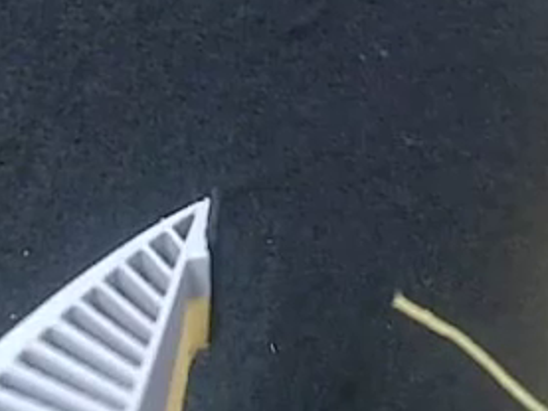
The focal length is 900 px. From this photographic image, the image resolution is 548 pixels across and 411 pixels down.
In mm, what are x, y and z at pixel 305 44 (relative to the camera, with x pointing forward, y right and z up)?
(236, 8, 43)

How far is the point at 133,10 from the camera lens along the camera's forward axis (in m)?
0.231

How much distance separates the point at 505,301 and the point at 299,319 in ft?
0.158

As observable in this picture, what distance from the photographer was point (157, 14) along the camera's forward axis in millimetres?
232

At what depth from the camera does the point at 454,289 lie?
8.11 inches

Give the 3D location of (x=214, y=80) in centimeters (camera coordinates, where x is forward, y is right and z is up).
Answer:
(22.4, -1.5, 3.1)

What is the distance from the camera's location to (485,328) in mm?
202

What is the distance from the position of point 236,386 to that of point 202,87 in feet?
0.246

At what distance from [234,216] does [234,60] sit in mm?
46

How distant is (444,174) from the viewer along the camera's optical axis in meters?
0.222

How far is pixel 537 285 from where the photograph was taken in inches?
8.28

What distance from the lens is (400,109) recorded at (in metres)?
0.230

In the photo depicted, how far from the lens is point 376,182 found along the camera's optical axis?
21.7cm

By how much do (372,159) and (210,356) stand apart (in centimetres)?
6.4

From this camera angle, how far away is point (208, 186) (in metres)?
0.209

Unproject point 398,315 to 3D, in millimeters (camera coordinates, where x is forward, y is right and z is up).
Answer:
(201, 27, -24)

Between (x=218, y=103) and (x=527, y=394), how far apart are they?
9.7 cm

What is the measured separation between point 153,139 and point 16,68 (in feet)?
0.123
